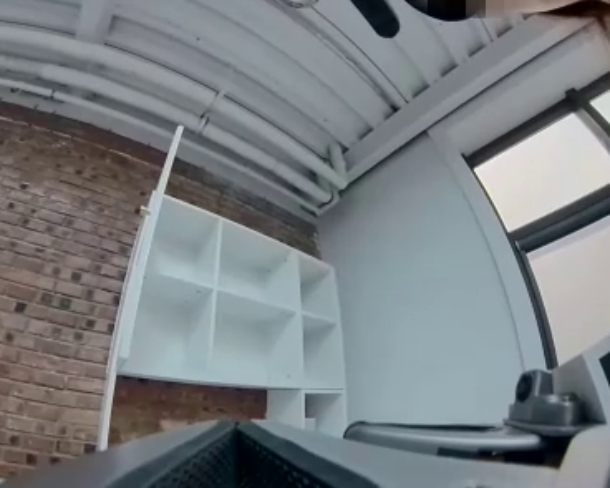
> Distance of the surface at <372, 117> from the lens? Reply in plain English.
1.86m from the camera.
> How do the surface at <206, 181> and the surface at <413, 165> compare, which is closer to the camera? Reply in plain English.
Pretty sure it's the surface at <206, 181>.
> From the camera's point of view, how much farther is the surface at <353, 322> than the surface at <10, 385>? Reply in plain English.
The surface at <353, 322> sits 1.24m further back.
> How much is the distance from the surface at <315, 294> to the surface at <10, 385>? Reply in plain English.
My estimate is 1.44m.
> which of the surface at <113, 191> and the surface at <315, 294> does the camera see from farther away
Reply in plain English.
The surface at <315, 294>.
